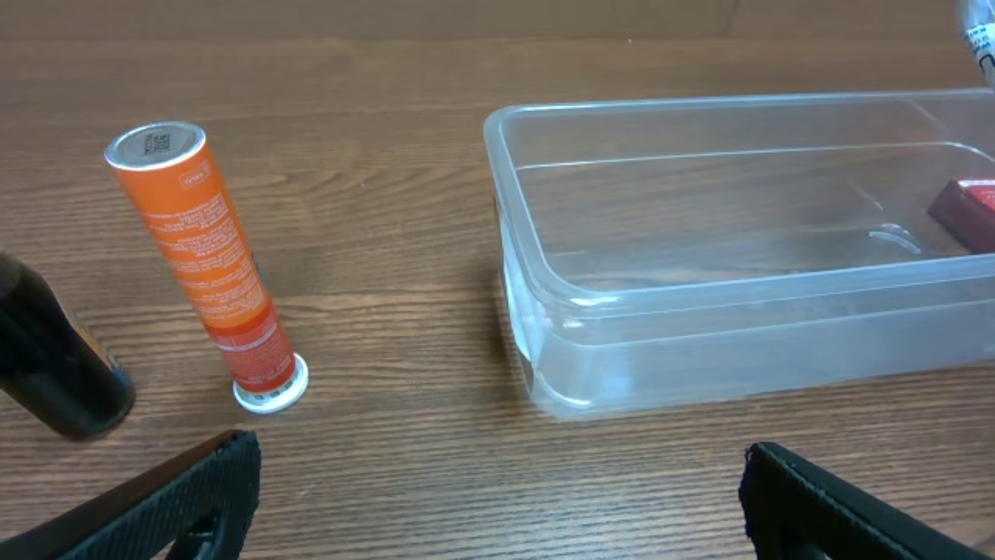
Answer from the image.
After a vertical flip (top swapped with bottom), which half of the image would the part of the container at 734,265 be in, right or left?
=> right
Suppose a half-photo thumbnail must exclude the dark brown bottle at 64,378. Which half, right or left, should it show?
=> right
